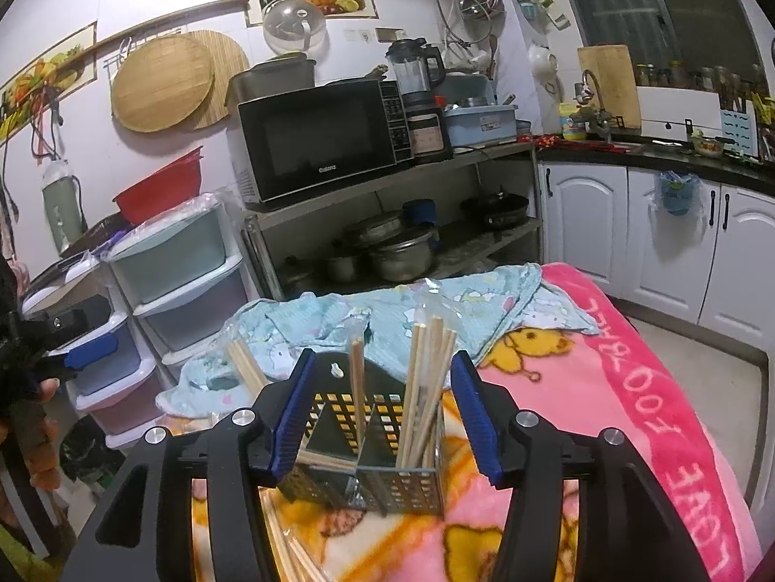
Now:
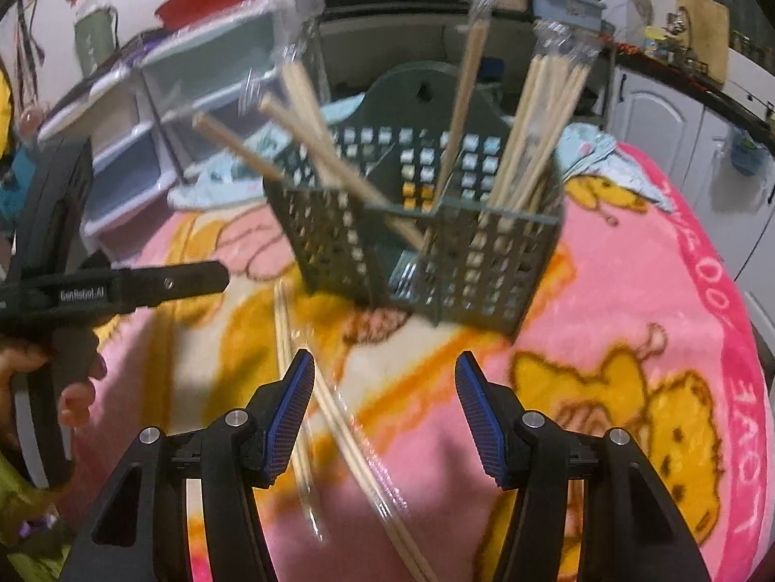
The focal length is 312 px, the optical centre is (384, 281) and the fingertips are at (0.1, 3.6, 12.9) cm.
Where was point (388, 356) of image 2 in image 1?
[354, 543]
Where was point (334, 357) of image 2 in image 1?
[317, 547]
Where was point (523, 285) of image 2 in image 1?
[433, 495]
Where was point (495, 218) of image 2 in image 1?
[396, 473]
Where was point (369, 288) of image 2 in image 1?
[331, 501]
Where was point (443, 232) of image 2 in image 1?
[366, 477]
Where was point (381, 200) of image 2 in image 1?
[321, 459]
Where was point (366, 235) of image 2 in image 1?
[317, 477]
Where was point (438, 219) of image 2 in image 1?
[358, 475]
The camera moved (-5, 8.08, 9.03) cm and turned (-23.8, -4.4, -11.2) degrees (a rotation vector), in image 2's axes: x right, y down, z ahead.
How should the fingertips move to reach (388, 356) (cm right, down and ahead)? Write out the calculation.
Same point in image 1: (354, 543)
Lens distortion: too large to triangulate
Estimated depth: about 21.2 cm
Right of the camera: about 0.3 cm
Down from the camera: about 5.3 cm
Offset = (right, down, depth) - fingertips = (0.3, 5.3, 21.2) - (0.1, 3.6, 12.9) = (0.2, 1.7, 8.3) cm
Between the fingers? no
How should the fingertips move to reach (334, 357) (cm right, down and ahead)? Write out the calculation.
Same point in image 1: (317, 547)
Lens distortion: too large to triangulate
Estimated depth: about 21.6 cm
Right of the camera: about -3.6 cm
Down from the camera: about 5.4 cm
Offset = (right, down, depth) - fingertips = (-3.6, 5.4, 21.6) - (0.1, 3.6, 12.9) = (-3.7, 1.8, 8.7) cm
Between the fingers? no
